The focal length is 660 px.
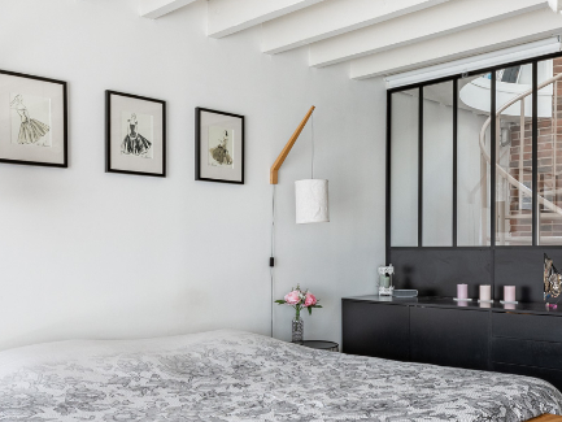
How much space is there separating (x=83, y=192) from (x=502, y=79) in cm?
292

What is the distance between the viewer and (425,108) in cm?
513

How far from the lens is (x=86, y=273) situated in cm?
357

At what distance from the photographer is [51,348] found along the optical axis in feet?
10.2

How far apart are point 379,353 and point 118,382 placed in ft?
7.39

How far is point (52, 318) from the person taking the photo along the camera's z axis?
344cm

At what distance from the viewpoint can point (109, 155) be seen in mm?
3701

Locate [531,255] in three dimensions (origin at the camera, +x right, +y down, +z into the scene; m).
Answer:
(1.72, 0.30, 4.36)

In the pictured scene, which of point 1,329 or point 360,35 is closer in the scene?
point 1,329

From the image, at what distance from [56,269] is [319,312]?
1.96 meters

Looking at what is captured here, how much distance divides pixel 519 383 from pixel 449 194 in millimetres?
2398

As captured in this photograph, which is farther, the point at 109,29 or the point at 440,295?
the point at 440,295

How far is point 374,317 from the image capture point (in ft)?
15.4

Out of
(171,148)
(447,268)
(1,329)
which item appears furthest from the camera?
(447,268)

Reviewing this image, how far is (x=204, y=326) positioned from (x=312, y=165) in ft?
4.72

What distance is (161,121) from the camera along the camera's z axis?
394cm

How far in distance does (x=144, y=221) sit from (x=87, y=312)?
0.60 meters

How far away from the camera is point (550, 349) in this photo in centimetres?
373

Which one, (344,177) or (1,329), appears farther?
(344,177)

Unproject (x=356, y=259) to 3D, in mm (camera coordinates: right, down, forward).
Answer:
(592, 378, 5057)

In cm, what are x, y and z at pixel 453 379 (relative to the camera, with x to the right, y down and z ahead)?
(76, 74, 280)

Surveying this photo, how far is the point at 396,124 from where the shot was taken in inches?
209

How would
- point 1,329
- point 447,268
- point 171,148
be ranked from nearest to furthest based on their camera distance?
1. point 1,329
2. point 171,148
3. point 447,268
